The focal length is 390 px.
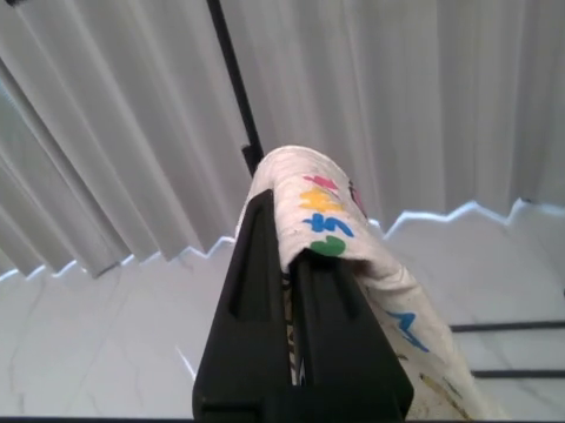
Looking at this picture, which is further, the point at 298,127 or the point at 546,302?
the point at 298,127

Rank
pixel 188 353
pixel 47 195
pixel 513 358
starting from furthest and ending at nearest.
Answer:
pixel 47 195 > pixel 188 353 > pixel 513 358

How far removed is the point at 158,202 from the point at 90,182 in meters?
0.301

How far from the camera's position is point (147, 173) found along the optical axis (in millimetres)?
1557

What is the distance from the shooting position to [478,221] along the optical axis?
5.012ft

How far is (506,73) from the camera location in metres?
1.241

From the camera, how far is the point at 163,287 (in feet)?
5.390

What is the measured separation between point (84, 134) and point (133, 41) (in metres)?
0.435

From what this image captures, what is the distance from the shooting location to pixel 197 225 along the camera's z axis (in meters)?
1.691

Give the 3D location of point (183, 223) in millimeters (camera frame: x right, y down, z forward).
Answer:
(-454, 59, 1696)

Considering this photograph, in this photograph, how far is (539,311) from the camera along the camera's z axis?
3.886 ft

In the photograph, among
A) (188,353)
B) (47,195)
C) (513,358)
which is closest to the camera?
(513,358)

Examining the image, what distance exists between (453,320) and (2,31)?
5.854 ft

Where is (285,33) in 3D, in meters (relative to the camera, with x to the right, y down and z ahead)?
(0.006, -0.568, 1.225)

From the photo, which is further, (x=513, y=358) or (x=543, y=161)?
(x=543, y=161)

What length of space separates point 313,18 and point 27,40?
988mm

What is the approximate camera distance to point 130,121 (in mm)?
1408

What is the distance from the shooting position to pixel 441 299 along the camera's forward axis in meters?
1.290

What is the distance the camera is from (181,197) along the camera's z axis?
160.8 cm

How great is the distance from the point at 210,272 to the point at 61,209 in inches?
29.83

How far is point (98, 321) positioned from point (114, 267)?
0.319 metres

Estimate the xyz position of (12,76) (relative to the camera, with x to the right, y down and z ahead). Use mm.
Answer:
(-1023, -512, 1348)

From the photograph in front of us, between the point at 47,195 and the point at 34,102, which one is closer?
the point at 34,102
